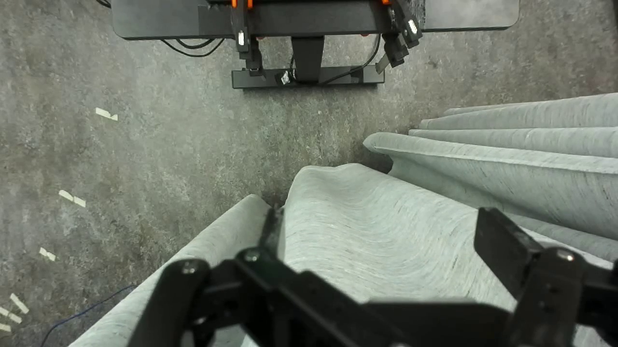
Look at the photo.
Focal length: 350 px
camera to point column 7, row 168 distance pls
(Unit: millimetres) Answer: around 1703 millimetres
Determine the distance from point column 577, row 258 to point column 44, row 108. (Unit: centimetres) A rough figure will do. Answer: around 209 centimetres
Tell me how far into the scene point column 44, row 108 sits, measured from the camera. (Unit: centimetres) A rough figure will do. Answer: around 167 centimetres
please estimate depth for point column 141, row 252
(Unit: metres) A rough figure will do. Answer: around 1.73 metres
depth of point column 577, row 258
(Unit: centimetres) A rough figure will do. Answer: around 11 centimetres
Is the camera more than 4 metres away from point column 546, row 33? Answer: no
